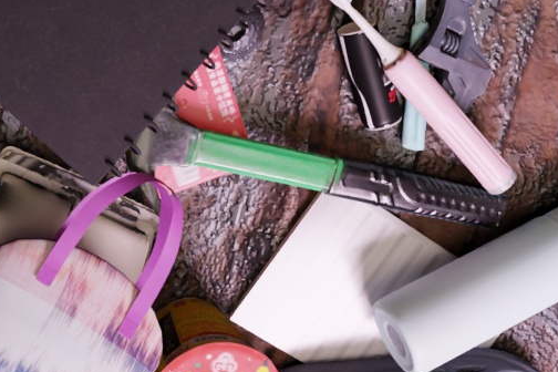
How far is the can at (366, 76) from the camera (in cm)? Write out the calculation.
Opposite edges: (352, 22), (387, 129)
Real size ≈ 8.6 cm
Size in pixels = √((387 - 352)² + (129 - 22)²) = 113 px
Focal length ≈ 1020 px
Depth = focal length × real size / size in pixels = 1020 × 8.6 / 113 = 77.6 cm
